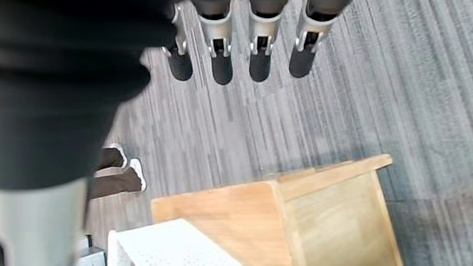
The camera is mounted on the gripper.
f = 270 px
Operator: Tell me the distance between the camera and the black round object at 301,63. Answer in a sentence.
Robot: Judging by eye, the black round object at 301,63 is 6.4 inches from the camera.
